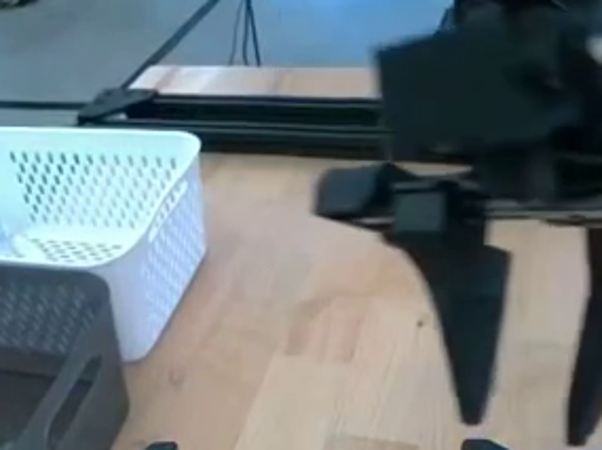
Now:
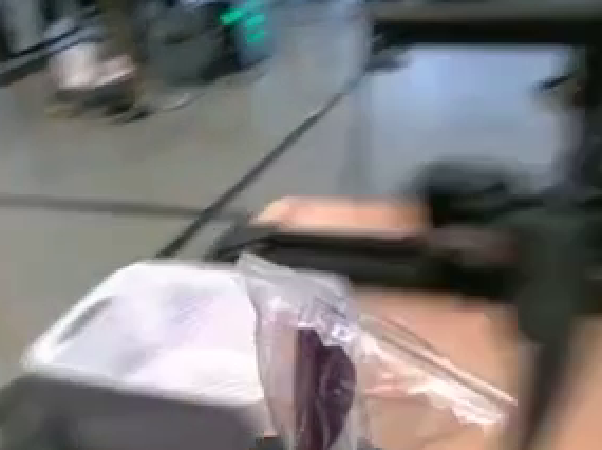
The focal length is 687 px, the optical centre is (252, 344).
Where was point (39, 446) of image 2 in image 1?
out of view
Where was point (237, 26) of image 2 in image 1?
out of view
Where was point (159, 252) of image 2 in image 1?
hidden
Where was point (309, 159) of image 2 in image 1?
[209, 44]
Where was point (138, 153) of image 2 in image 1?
[24, 42]
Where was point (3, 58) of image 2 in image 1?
out of view
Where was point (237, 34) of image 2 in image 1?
out of view
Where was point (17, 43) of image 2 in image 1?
out of view
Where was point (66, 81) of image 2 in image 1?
out of view
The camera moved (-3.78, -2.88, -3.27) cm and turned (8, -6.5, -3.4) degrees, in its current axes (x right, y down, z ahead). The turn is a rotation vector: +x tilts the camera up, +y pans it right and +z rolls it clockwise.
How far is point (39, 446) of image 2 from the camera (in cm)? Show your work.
In image 1: out of view, so can't triangulate
Estimated depth: about 48.8 cm
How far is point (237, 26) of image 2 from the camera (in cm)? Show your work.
In image 1: out of view, so can't triangulate
Estimated depth: about 458.8 cm
